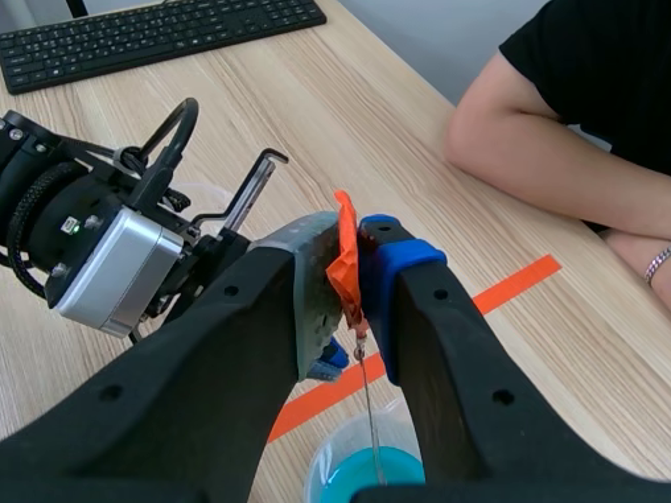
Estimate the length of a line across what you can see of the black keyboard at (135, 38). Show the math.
Real span: about 41.1 cm
Edges: (2, 65), (315, 2)
Apparent span = sqrt((315 - 2)^2 + (65 - 2)^2) = 319 px
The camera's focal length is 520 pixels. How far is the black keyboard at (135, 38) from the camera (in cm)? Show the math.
Depth = focal length * real span / apparent span = 520 * 41.1 / 319 = 67.0 cm
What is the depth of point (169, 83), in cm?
64.7
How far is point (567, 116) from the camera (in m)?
0.53
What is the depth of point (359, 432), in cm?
33.4
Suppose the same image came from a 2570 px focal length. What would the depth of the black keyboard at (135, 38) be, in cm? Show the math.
Depth = focal length * real span / apparent span = 2570 * 41.1 / 319 = 331.1 cm
